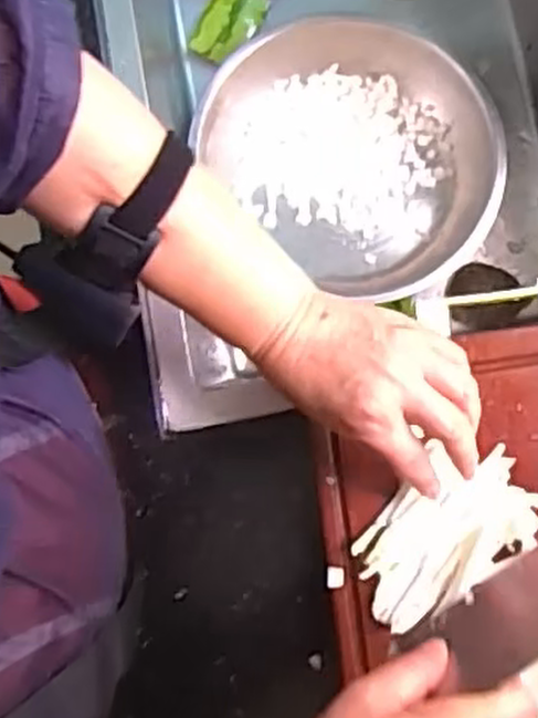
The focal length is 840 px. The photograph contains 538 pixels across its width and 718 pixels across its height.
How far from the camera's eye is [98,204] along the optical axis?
0.416 meters

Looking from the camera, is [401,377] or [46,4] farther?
[401,377]

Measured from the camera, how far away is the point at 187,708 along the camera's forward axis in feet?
1.872

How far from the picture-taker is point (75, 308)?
0.469 metres

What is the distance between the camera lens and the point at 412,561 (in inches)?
20.80

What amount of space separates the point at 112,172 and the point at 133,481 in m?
0.242

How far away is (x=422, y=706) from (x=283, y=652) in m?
0.186

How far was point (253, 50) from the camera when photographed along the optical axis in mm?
739

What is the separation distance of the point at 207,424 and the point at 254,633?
13.4cm

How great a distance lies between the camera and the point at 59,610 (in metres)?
0.397

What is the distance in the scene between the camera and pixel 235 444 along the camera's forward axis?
58.0cm

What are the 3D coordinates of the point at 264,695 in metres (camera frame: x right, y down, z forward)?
(-0.001, 0.206, 0.567)

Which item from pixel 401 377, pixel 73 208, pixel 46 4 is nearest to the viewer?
pixel 46 4

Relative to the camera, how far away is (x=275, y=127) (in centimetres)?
78.2

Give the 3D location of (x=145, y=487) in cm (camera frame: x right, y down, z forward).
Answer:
(-8.0, 8.1, 58.0)

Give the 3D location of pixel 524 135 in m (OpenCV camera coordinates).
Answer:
(0.245, -0.214, 0.773)

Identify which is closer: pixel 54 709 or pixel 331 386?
pixel 54 709

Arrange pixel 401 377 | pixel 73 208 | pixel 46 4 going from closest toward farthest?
1. pixel 46 4
2. pixel 73 208
3. pixel 401 377

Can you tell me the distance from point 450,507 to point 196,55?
50.1 centimetres

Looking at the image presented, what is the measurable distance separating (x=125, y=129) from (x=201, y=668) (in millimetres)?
346

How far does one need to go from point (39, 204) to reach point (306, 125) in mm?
424

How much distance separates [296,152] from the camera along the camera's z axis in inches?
30.78
